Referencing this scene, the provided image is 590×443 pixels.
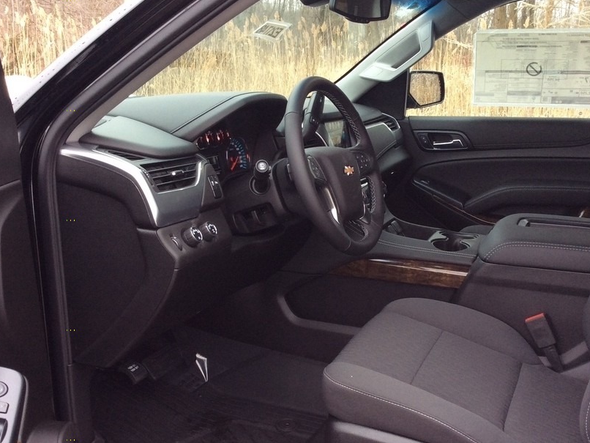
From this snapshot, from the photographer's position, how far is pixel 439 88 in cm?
302

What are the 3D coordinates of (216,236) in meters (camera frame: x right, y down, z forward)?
(-0.21, 0.04, 1.74)

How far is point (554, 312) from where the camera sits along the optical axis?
1920 millimetres

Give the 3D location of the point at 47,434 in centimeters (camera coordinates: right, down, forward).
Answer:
(-52, 44, 137)

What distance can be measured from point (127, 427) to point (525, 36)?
2.17 metres

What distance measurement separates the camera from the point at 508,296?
1.98 m

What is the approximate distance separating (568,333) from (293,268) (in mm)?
887

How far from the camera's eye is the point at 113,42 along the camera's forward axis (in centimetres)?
133

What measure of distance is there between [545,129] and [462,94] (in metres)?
0.41

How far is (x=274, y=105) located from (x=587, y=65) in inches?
59.9

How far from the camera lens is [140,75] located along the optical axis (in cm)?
136

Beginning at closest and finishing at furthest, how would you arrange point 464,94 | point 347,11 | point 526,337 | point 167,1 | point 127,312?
point 167,1
point 127,312
point 526,337
point 347,11
point 464,94

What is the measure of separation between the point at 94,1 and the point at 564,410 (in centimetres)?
137

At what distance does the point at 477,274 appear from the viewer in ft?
6.66

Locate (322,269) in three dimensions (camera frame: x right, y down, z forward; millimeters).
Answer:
(92, 160, 2226)

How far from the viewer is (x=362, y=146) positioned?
80.6 inches

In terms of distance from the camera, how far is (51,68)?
4.51ft

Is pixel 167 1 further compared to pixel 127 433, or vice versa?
pixel 127 433

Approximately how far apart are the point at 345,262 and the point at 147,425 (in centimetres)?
81

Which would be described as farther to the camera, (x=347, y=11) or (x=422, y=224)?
(x=422, y=224)

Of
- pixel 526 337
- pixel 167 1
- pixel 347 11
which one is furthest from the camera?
pixel 347 11

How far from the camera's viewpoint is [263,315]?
7.56ft
